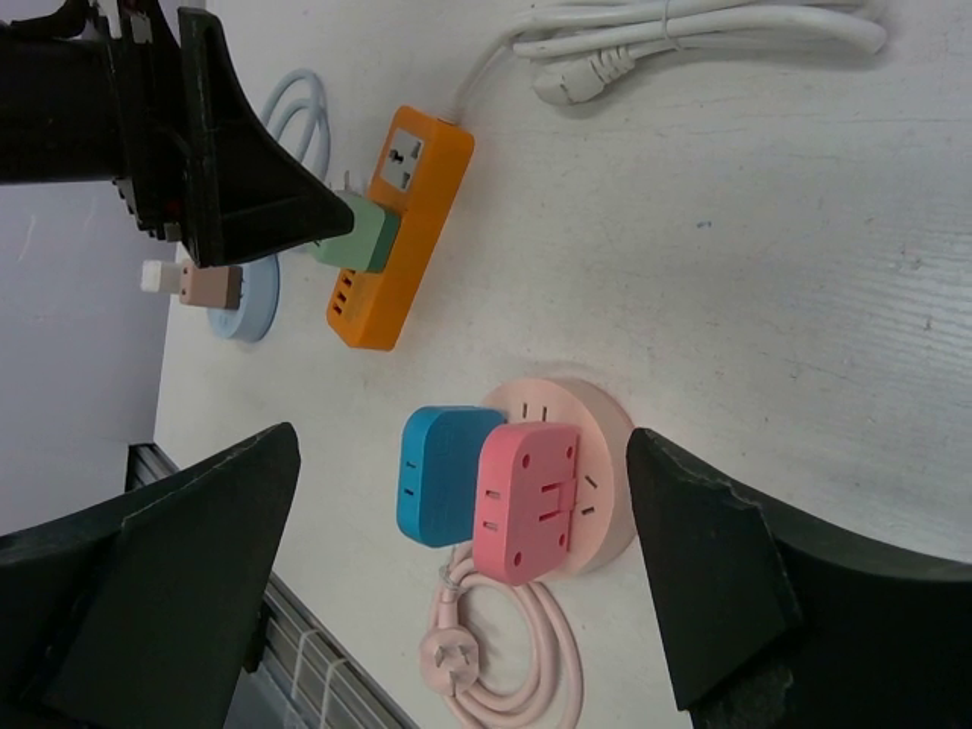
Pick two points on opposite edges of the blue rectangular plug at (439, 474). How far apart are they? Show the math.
Real size ≈ 6.3 cm
Edges: (421, 542), (458, 407)
Size in pixels = √((458 - 421)² + (542 - 407)²) = 140 px
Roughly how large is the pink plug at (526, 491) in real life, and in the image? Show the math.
Real size ≈ 6.7 cm
Edges: (519, 586), (532, 422)
Size in pixels = √((532 - 519)² + (586 - 422)²) = 165 px
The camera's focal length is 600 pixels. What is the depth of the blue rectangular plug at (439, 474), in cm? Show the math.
Depth = focal length × real size / size in pixels = 600 × 6.3 / 140 = 27.0 cm
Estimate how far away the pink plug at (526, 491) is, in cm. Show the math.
Depth = focal length × real size / size in pixels = 600 × 6.7 / 165 = 24.4 cm
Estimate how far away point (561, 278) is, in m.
0.322
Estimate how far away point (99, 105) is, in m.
0.237
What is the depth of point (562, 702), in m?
0.313
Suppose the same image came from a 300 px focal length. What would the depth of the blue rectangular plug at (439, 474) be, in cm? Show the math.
Depth = focal length × real size / size in pixels = 300 × 6.3 / 140 = 13.5 cm
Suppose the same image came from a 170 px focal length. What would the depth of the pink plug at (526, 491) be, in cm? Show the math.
Depth = focal length × real size / size in pixels = 170 × 6.7 / 165 = 6.9 cm
